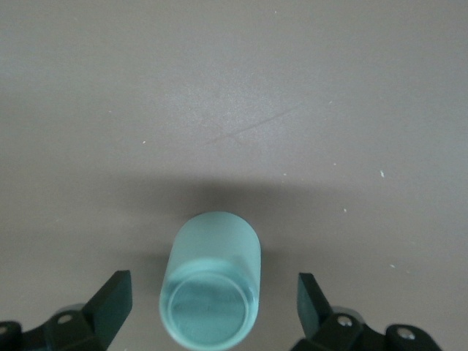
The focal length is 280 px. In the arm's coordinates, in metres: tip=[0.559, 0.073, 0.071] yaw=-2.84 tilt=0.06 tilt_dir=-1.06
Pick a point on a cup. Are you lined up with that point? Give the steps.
Cup: at (212, 281)
Spot straight below the gripper: (217, 279)
Gap right in the image ≈ -0.002 m
Gap up in the image ≈ 0.005 m
Image right, in the arm's axes = (cos(yaw), sin(yaw)) = (cos(-2.84), sin(-2.84)) = (-0.955, -0.297)
Image up, in the arm's axes = (-sin(yaw), cos(yaw)) = (0.297, -0.955)
Move = gap right × image right + gap up × image up = -0.002 × (-0.955, -0.297) + 0.005 × (0.297, -0.955) = (0.003, -0.004) m
New position = tip + move = (0.559, 0.073) + (0.003, -0.004) = (0.562, 0.069) m
Length of the move = √(0.003² + (-0.004)²) = 0.005 m
Lined up (within 0.02 m)? 0.005 < 0.02, so yes
